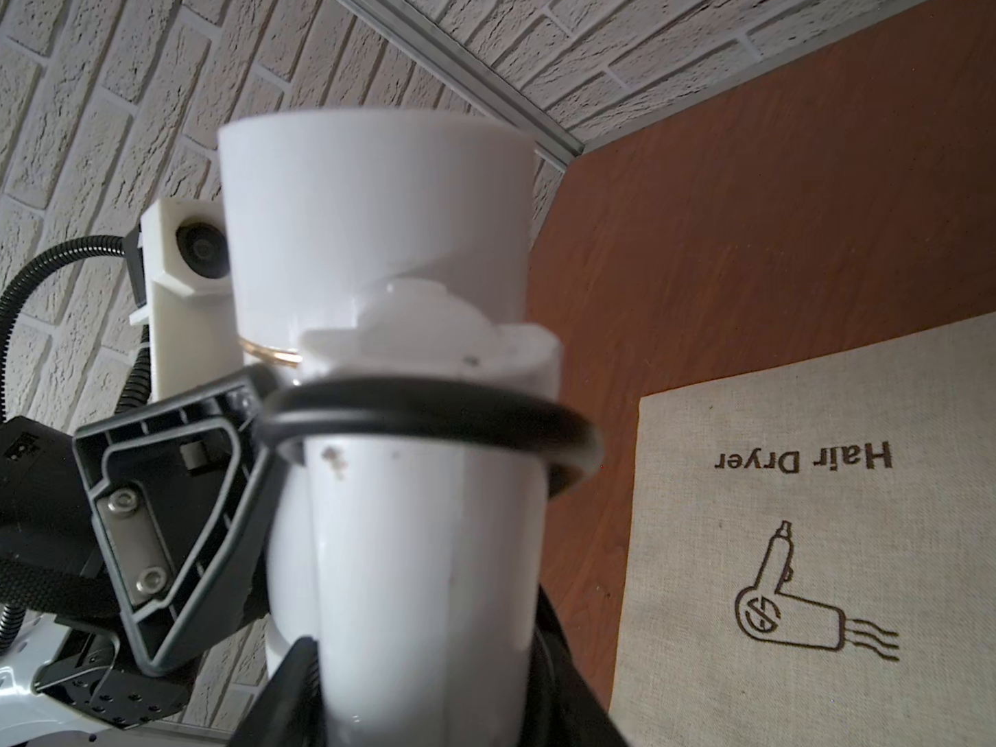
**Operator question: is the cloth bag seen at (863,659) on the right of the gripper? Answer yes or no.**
Yes.

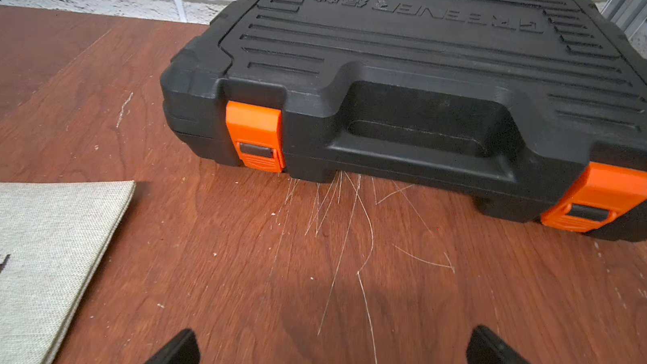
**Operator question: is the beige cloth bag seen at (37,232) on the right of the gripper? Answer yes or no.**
No.

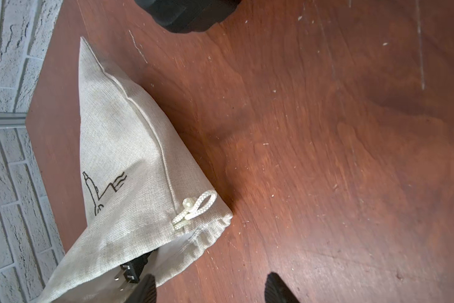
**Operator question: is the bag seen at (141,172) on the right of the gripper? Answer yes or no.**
No.

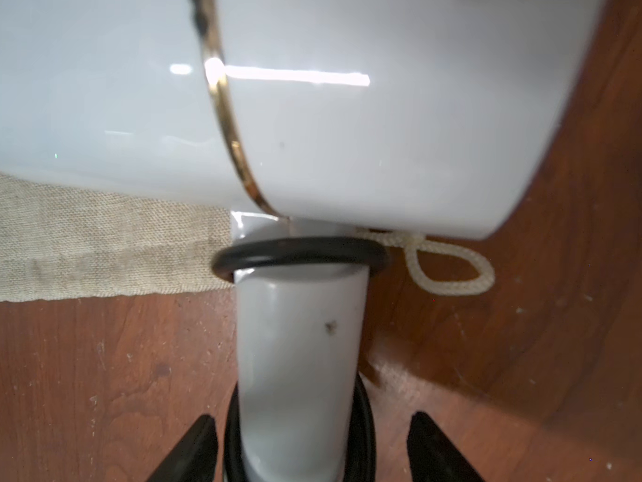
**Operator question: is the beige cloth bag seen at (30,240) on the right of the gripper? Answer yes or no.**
No.

